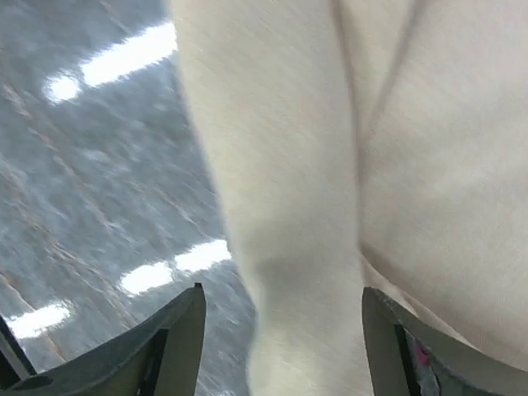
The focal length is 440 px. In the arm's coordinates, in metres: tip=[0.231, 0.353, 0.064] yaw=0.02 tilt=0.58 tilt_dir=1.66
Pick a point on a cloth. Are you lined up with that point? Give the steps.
Cloth: pixel (423, 135)
Going straight down, the gripper lands at: (286, 265)
Gap right in the picture ~ 0.057 m
Gap up in the picture ~ 0.051 m
Picture right, in the arm's axes = (cos(yaw), sin(yaw)) = (cos(0.02), sin(0.02)) = (1.000, 0.020)
Picture up, in the arm's axes = (-sin(yaw), cos(yaw)) = (-0.020, 1.000)
Move = gap right * picture right + gap up * picture up = 0.057 * (1.000, 0.020) + 0.051 * (-0.020, 1.000) = (0.056, 0.052) m
New position = tip + move = (0.231, 0.353) + (0.056, 0.052) = (0.287, 0.405) m
Distance to move = sqrt(0.056**2 + 0.052**2) = 0.076 m
Lined up (within 0.02 m)? 0.076 >= 0.02, so no
